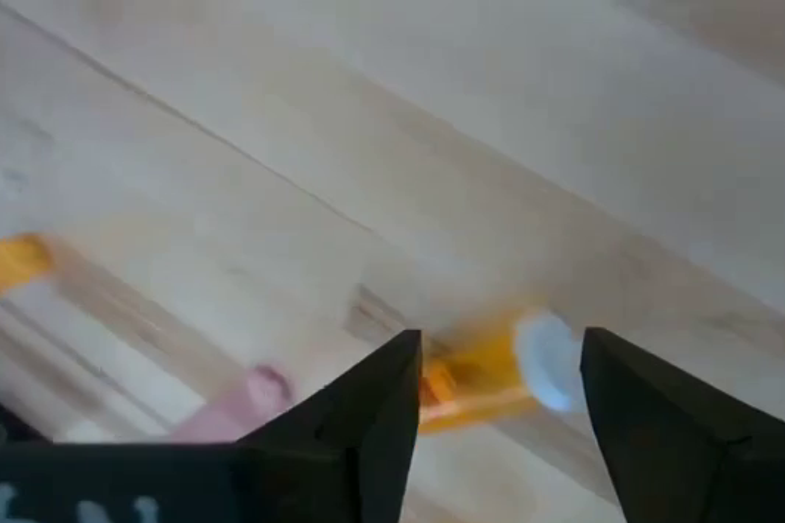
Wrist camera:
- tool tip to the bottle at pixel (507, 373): 46 millimetres
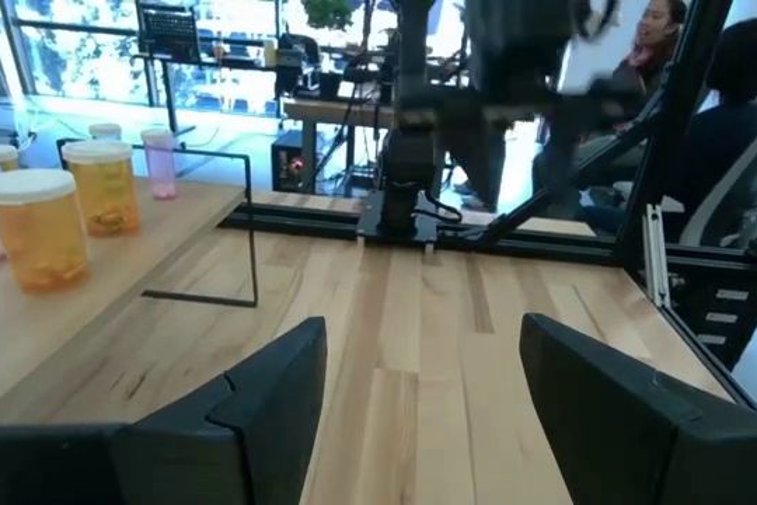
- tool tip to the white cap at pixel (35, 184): 262 millimetres
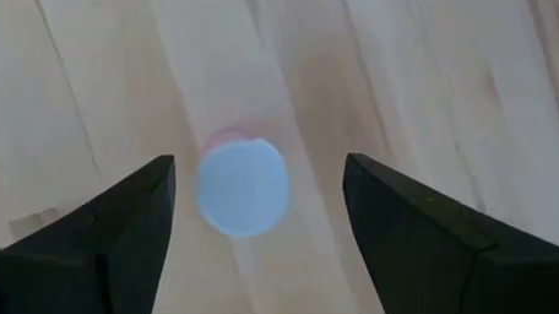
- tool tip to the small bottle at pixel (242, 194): 8 millimetres
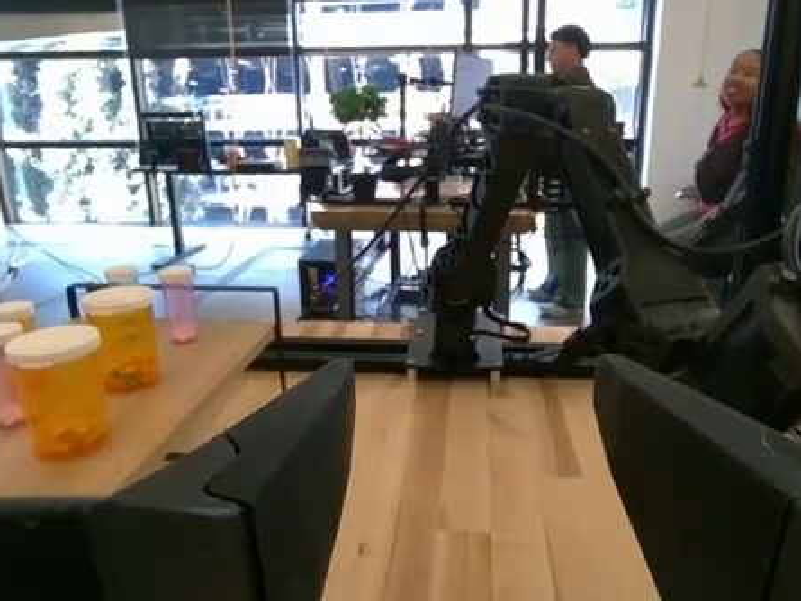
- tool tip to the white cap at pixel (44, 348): 294 millimetres
